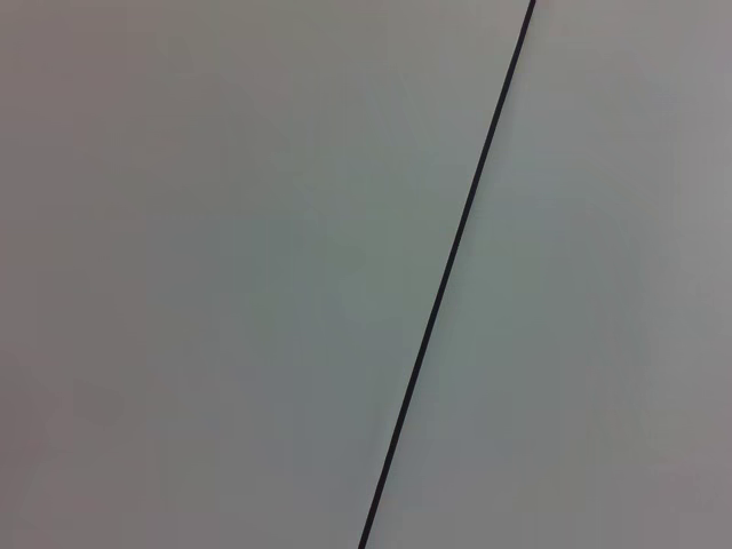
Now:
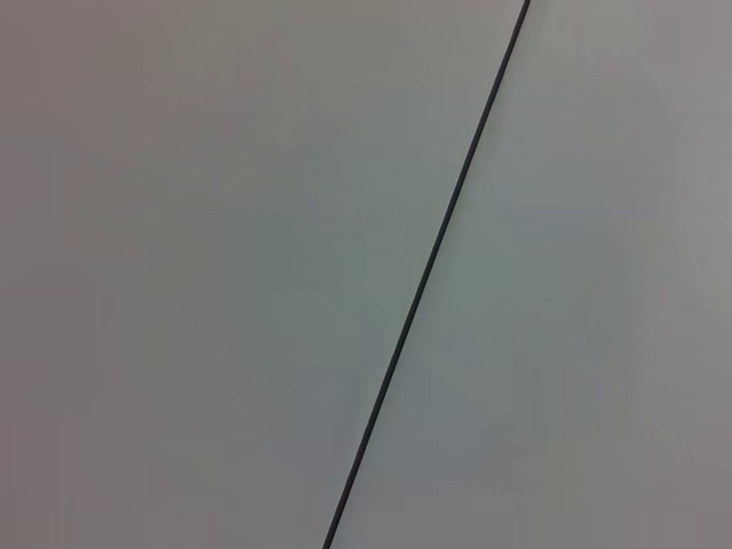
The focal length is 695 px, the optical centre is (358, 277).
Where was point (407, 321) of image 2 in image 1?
[429, 329]
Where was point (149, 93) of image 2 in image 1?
[162, 109]
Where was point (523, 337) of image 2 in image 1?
[545, 341]
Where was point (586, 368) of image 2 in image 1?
[609, 369]
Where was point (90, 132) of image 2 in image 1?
[105, 150]
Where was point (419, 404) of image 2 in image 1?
[444, 411]
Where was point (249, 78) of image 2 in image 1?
[262, 90]
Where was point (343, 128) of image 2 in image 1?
[358, 137]
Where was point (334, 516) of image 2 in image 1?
[366, 526]
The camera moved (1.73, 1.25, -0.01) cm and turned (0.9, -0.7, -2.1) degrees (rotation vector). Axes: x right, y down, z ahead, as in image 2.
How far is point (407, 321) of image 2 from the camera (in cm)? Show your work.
Match in image 1: (429, 329)
Lens distortion: small
Corrected for the turn = (429, 329) rotated by (-0.9, 0.7, 2.1) degrees = (436, 343)
Parallax in x = 436 − 407 = 29 px
Pixels from centre = 436 − 358 = 78 px
Depth = (focal length × move right − pixels from centre × move ahead) / parallax = (695 × 1.73 − 78 × (-0.01)) / 29 = (1202.35 − (-0.78)) / 29 = 1203.13 / 29 = 41.5 cm
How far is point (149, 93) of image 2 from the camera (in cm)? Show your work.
Match in image 1: (162, 109)
Lens distortion: small
Corrected for the turn = (162, 109) rotated by (-0.9, 0.7, 2.1) degrees = (178, 114)
Parallax in x = 178 − 149 = 29 px
Pixels from centre = 178 − 358 = -180 px
Depth = (focal length × move right − pixels from centre × move ahead) / parallax = (695 × 1.73 − (-180) × (-0.01)) / 29 = (1202.35 − 1.8) / 29 = 1200.55 / 29 = 41.4 cm
